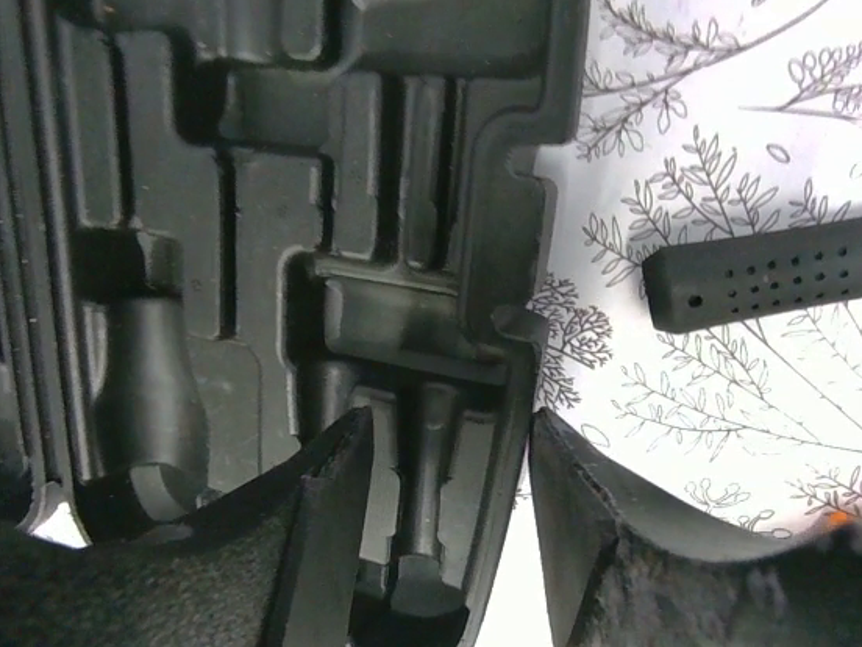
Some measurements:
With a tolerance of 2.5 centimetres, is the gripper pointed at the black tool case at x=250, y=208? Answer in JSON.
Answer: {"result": false}
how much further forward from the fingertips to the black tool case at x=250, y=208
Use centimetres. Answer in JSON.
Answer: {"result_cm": 4.5}
